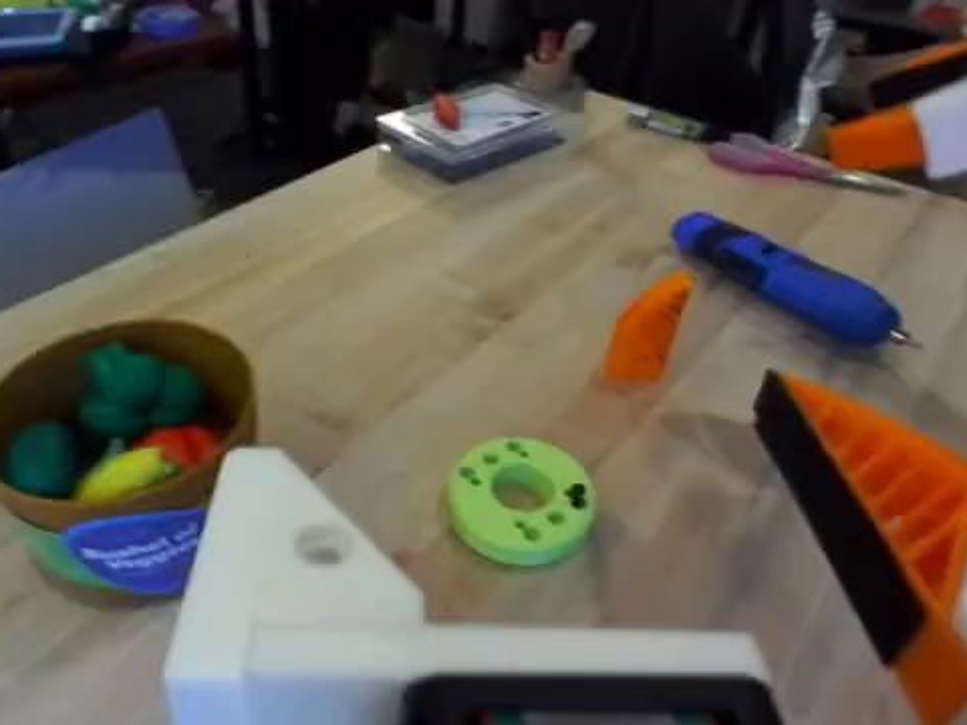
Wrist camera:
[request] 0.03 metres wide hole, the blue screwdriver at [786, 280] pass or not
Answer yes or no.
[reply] No.
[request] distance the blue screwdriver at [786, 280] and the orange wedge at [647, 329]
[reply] Looks like 0.18 metres.
